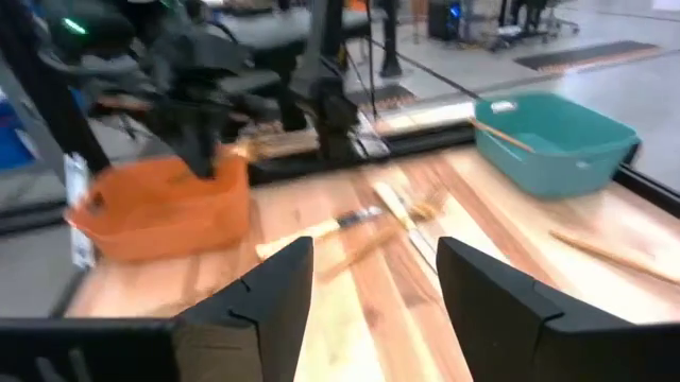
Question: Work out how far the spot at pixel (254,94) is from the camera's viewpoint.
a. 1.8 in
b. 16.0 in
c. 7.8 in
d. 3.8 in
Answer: b

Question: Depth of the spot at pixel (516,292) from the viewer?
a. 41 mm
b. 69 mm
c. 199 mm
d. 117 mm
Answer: b

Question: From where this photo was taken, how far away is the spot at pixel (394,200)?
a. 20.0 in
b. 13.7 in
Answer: a

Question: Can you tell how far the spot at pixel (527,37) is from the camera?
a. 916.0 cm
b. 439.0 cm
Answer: b

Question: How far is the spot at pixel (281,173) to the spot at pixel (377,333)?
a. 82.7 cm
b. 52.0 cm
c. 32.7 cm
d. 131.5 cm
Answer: c

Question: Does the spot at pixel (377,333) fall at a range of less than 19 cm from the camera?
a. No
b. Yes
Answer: a

